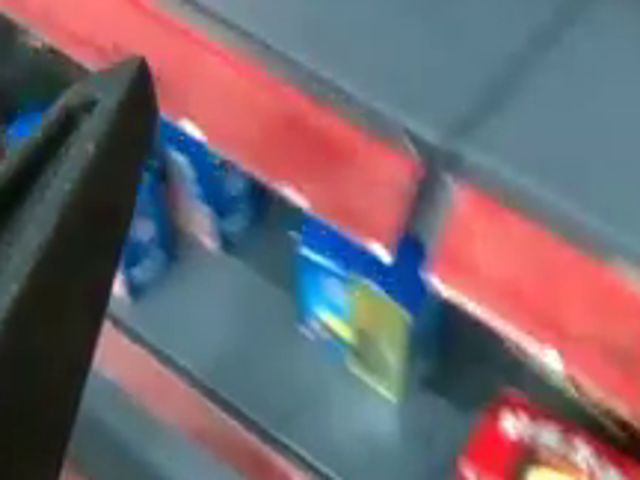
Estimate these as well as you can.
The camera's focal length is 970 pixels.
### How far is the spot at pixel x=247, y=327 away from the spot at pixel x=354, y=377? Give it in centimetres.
About 9.2 cm.

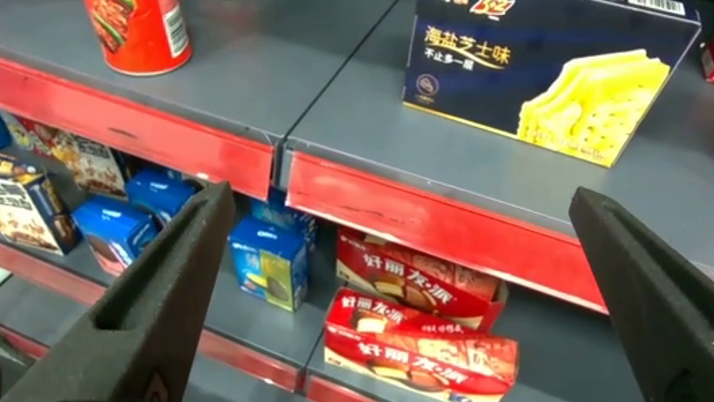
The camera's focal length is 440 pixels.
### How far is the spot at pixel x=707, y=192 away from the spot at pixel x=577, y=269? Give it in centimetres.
About 12.8 cm.

